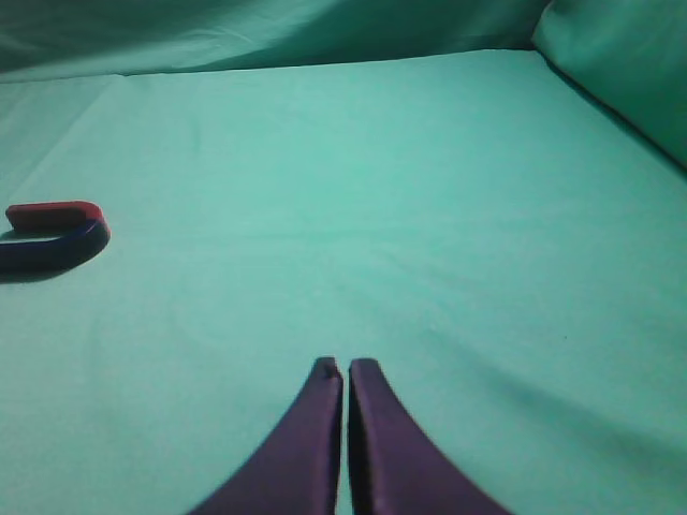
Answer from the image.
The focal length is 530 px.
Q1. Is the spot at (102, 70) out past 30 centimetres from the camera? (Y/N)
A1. Y

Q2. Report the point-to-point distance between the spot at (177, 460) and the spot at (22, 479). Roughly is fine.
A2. About 7 centimetres apart.

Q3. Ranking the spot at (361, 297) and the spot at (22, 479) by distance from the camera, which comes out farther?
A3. The spot at (361, 297) is the farther one.

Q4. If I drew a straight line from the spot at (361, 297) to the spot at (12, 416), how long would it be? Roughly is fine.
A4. I get 20 centimetres.

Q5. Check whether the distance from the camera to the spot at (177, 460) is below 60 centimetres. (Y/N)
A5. Y

